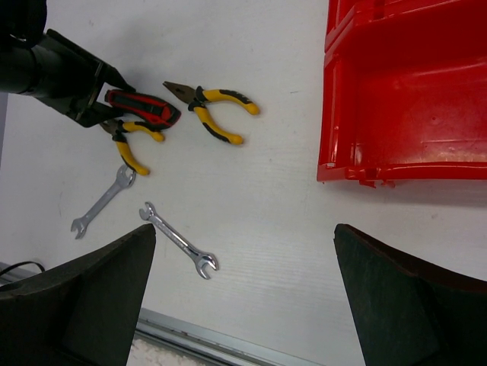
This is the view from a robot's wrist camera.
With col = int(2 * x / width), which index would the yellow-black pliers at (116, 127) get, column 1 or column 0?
column 0
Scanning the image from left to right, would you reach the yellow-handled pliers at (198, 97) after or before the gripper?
before
